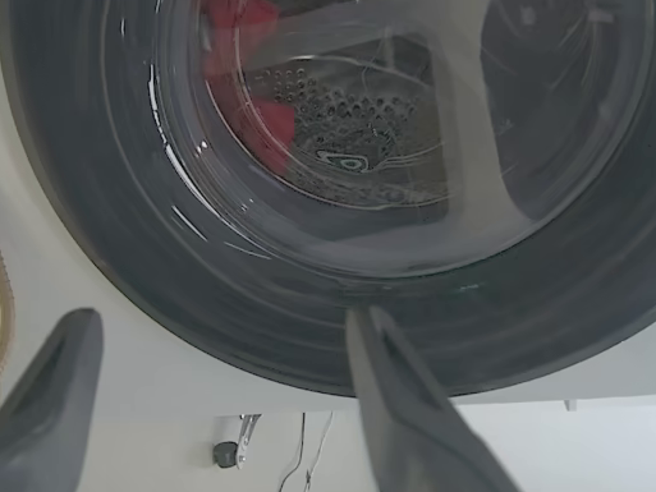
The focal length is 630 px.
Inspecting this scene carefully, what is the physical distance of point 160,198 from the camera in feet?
1.415

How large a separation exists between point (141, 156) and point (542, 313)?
28.8 cm

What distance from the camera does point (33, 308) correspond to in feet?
1.558

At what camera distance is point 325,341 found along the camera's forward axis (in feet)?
1.549

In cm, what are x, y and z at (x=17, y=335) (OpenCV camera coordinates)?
(-25.6, 7.5, 48.1)

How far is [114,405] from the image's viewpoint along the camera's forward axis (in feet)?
1.705

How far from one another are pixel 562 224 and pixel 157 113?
27.5cm

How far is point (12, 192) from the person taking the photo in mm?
422

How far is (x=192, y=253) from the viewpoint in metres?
0.454

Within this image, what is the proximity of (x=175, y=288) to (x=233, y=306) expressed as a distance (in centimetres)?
4.6

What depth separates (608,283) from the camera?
1.382 ft

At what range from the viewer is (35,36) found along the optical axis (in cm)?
34.7

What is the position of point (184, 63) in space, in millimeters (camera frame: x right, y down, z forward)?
(-94, -121, 404)

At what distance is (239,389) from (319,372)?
8.0cm

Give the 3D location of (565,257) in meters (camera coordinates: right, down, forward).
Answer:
(0.151, 0.008, 0.436)

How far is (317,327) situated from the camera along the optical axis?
0.474 m
